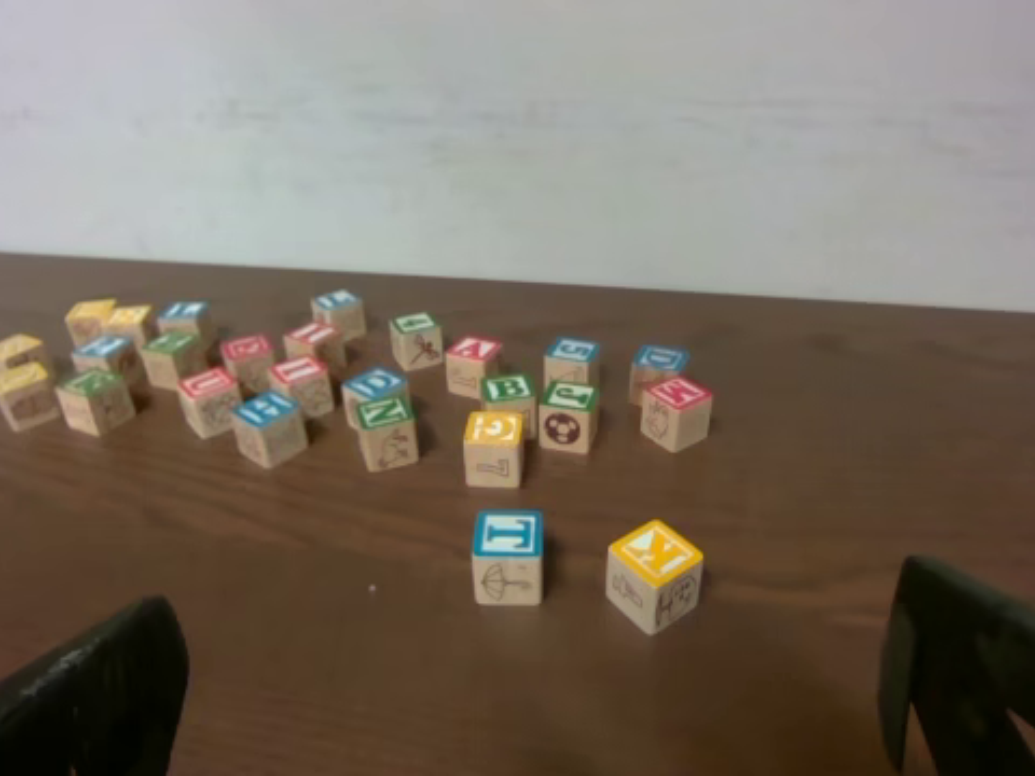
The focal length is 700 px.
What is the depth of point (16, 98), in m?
0.66
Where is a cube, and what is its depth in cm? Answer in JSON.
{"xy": [654, 559], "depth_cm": 29.7}
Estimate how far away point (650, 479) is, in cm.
39.1
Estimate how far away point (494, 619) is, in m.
0.31
